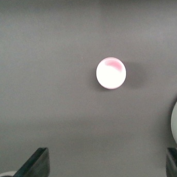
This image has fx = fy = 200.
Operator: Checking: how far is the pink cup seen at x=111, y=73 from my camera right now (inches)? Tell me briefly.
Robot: Approximately 21 inches.
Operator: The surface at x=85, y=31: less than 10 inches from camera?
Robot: no
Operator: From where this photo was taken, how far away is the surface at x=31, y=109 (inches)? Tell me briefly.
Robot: Around 26 inches.
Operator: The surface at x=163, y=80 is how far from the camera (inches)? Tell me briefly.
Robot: Roughly 22 inches from the viewpoint.
